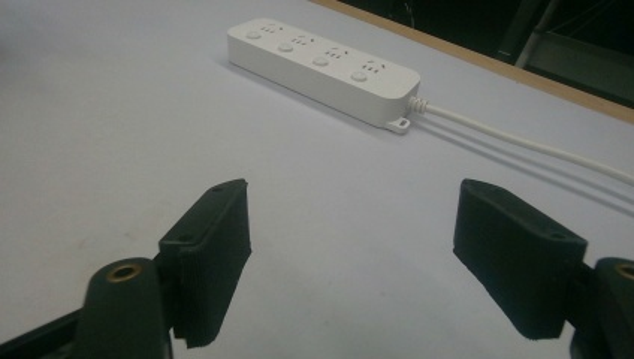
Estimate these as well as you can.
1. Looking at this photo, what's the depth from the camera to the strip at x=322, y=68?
Approximately 29.7 centimeters.
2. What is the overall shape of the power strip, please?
Long rounded rectangular bar
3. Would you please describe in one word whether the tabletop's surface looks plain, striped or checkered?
Plain
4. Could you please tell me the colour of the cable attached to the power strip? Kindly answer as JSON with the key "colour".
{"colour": "white"}
